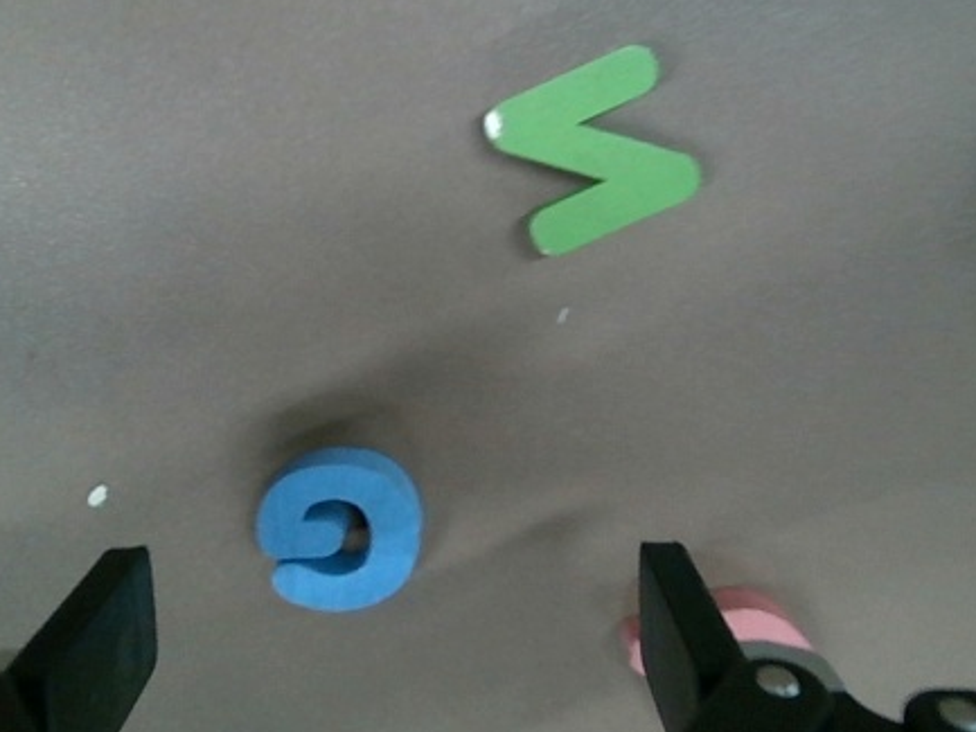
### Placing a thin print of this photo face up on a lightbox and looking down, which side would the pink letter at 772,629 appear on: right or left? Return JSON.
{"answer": "right"}

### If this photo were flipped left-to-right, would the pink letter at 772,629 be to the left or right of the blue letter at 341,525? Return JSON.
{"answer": "left"}

